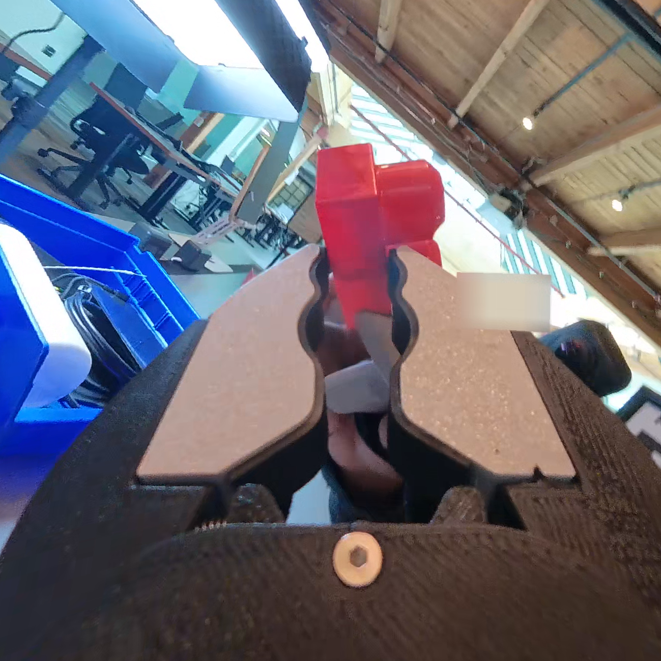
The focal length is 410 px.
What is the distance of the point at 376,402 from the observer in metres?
0.183

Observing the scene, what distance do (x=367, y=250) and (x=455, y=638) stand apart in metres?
0.101

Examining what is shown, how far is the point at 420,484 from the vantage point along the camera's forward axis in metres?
0.077

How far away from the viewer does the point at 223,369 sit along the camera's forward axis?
0.276ft

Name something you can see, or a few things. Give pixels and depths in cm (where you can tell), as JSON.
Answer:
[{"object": "red block", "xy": [361, 213], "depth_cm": 11.9}, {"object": "lit panel lamp", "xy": [189, 2]}, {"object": "white roll", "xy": [40, 319]}]

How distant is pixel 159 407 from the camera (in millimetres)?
78

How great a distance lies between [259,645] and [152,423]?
40 millimetres

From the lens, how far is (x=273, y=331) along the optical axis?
0.093 m

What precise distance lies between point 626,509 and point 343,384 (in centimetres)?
12.8

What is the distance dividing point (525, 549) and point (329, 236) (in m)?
0.095

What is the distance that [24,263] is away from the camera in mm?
397

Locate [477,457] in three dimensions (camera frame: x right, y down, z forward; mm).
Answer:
(24, 20, 67)

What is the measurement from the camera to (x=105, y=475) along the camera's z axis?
6.8 cm

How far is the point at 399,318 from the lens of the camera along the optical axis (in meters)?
0.100

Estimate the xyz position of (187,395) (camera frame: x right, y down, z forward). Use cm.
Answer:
(-2.6, 1.1, 8.0)
